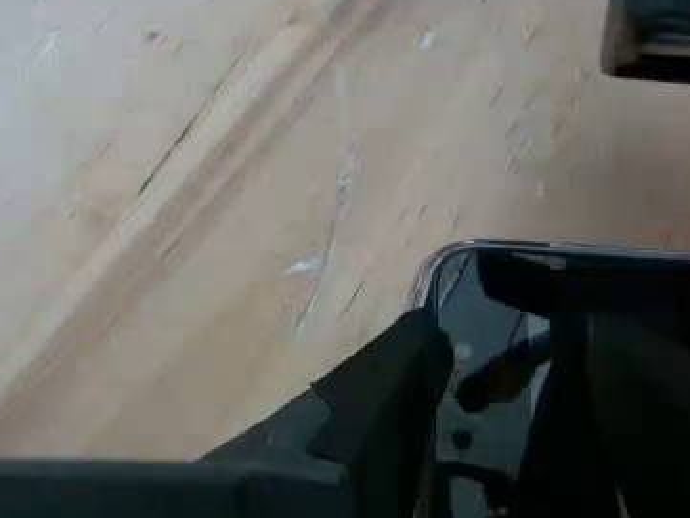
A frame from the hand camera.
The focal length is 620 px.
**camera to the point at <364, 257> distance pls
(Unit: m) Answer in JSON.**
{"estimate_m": 0.128}

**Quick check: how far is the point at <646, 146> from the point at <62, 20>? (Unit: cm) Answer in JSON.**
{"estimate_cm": 13.7}

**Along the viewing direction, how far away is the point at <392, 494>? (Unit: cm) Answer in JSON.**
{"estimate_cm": 8.2}

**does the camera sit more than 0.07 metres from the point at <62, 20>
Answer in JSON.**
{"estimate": true}

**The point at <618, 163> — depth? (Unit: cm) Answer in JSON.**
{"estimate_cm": 13.1}

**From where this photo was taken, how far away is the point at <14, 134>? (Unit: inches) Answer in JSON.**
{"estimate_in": 5.5}

